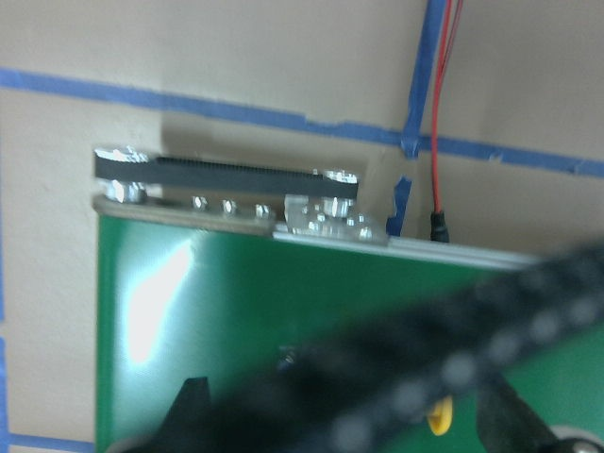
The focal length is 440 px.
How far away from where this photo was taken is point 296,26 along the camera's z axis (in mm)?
239

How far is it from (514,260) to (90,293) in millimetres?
247

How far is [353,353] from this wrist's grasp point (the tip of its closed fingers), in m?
0.03

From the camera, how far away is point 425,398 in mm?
137

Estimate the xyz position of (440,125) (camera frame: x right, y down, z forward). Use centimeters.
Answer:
(7.9, -6.0, 25.6)

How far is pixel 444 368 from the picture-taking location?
14.2 cm

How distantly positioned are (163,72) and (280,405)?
19.4cm

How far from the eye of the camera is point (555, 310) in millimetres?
170

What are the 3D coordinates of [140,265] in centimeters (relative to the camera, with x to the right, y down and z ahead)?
(-7.4, 1.7, 19.7)

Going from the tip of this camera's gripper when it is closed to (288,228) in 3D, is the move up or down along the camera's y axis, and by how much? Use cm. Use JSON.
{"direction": "up", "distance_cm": 5.7}

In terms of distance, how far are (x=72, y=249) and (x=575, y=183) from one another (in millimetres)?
311

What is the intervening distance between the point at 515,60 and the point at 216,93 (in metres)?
0.17

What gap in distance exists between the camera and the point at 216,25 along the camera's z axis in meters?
0.24

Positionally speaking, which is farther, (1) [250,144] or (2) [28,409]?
(2) [28,409]

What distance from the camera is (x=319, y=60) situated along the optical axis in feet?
0.80

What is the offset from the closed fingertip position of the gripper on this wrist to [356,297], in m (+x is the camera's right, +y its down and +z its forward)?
(0.012, -0.025, 0.044)

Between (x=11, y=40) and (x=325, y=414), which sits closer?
(x=325, y=414)

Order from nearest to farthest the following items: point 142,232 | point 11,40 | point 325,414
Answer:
point 325,414 → point 142,232 → point 11,40

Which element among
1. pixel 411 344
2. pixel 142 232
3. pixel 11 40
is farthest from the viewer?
pixel 11 40

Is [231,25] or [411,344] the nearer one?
[411,344]

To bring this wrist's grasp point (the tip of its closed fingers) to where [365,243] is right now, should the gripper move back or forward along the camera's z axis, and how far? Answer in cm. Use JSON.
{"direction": "forward", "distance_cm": 4.2}

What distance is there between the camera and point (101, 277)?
20.0cm

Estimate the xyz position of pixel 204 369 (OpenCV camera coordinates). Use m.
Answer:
(-0.048, 0.068, 0.211)

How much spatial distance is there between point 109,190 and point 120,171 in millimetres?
10

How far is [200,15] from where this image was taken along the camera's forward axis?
23.5 cm

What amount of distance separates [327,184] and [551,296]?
0.357ft

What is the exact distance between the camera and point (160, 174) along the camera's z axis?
0.632 ft
